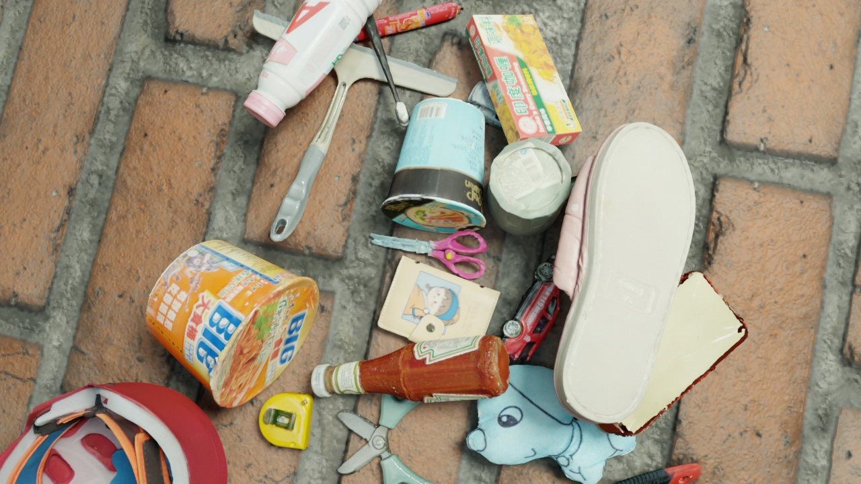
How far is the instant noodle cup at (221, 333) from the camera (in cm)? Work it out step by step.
Edge pixels: (176, 257), (283, 371)
True span ≈ 15.9 cm
Span in the image = √((283 - 176)² + (371 - 257)²) = 156 px
Focal length ≈ 620 px
Depth = focal length · true span / span in the image = 620 · 15.9 / 156 = 63.2 cm
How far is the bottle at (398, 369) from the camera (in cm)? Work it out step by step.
Edge pixels: (310, 380), (509, 365)
True span ≈ 20.3 cm
Span in the image = √((509 - 310)² + (380 - 365)²) = 200 px
Depth = focal length · true span / span in the image = 620 · 20.3 / 200 = 62.9 cm
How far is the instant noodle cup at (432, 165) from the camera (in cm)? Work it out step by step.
Edge pixels: (436, 97), (436, 233)
True span ≈ 14.3 cm
Span in the image = 233 - 97 = 136 px
Depth = focal length · true span / span in the image = 620 · 14.3 / 136 = 65.2 cm
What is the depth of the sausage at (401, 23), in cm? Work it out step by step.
Edge pixels: (357, 35), (462, 8)
True span ≈ 12.5 cm
Span in the image = √((462 - 357)² + (35 - 8)²) = 108 px
Depth = focal length · true span / span in the image = 620 · 12.5 / 108 = 71.8 cm
